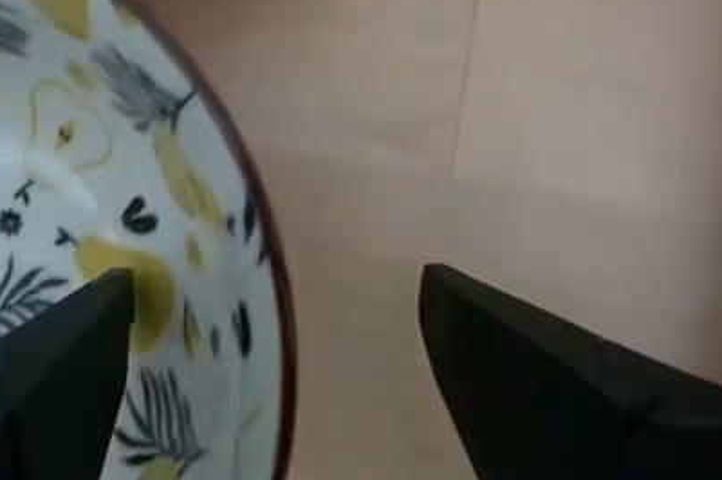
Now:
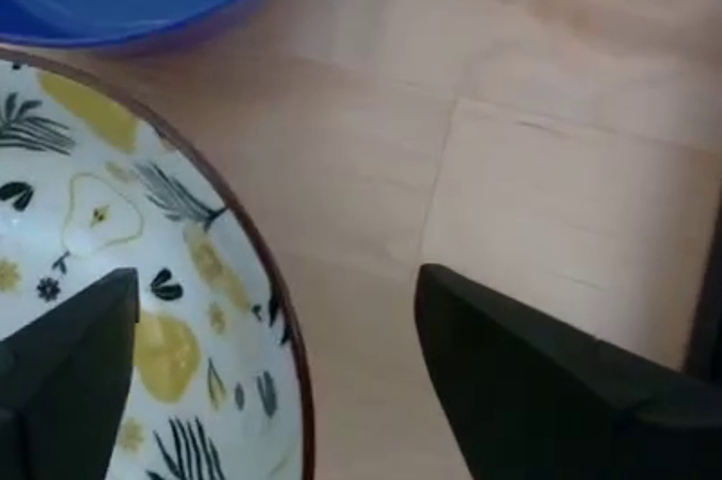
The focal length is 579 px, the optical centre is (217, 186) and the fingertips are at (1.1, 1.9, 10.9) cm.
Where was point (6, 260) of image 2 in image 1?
out of view
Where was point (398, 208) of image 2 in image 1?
[422, 91]
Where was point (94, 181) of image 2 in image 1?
[57, 91]
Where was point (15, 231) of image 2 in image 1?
out of view
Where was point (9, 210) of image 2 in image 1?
out of view
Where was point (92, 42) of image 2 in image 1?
out of view
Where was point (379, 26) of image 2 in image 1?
out of view
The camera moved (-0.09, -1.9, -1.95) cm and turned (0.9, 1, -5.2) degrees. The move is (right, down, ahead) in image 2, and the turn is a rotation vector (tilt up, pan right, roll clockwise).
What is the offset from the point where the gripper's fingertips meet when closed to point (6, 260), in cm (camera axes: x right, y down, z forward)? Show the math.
Match in image 1: out of view, so can't triangulate
Depth ≈ 14.8 cm
Right of the camera = (x - centre x) * depth / focal length = (6 - 217) * 14.8 / 579 = -5.4 cm
Down from the camera = (y - centre y) * depth / focal length = (260 - 186) * 14.8 / 579 = 1.9 cm
Offset = (right, down, depth) - fingertips = (-5.4, 1.9, 14.8) - (1.1, 1.9, 10.9) = (-6.5, 0.0, 3.9) cm
Between the fingers? no
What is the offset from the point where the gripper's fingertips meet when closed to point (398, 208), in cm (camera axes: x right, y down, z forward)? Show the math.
Match in image 1: (422, 91)
Lens distortion: small
Without the rotation = (422, 91) rotated by (-0.9, -1, 5.2) degrees = (418, 119)
Parallax in y = 119 - 208 = -89 px
Pixels from centre = 119 - 186 = -67 px
Depth = (focal length * move down - pixels from centre * move ahead) / parallax = (579 * (-1.9) - (-67) * (-1.95)) / (-89) = (-1100.1 - 130.65) / (-89) = -1230.75 / (-89) = 13.8 cm
Right of the camera = (x - centre x) * depth / focal length = (398 - 217) * 13.8 / 579 = 4.3 cm
Down from the camera = (y - centre y) * depth / focal length = (208 - 186) * 13.8 / 579 = 0.5 cm
Offset = (right, down, depth) - fingertips = (4.3, 0.5, 13.8) - (1.1, 1.9, 10.9) = (3.2, -1.4, 2.9) cm
Between the fingers? no
